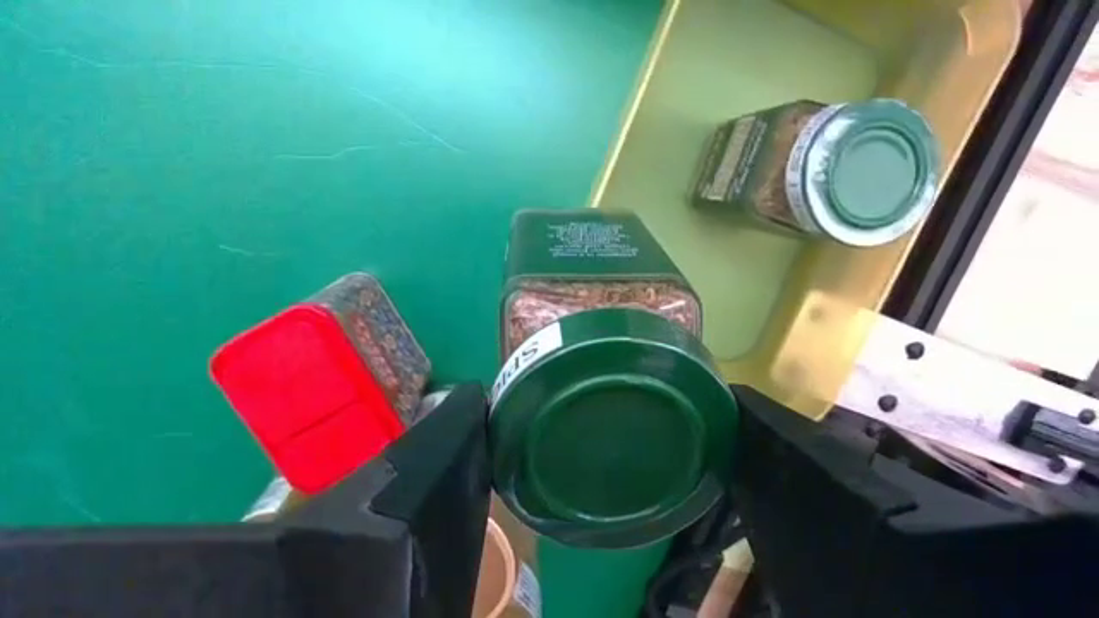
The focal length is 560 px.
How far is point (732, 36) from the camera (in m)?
0.267
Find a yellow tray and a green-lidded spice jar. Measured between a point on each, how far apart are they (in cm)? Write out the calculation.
Yellow tray: pixel (746, 54), depth: about 27.0 cm
Green-lidded spice jar: pixel (826, 169), depth: about 17.2 cm
Difference across the image: about 8.2 cm
Depth difference = 27.0 - 17.2 = 9.8 cm
Distance = sqrt(difference across the image^2 + depth difference^2) = sqrt(8.2^2 + 9.8^2) = 12.8 cm
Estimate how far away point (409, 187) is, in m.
0.270
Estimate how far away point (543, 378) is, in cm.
8.7
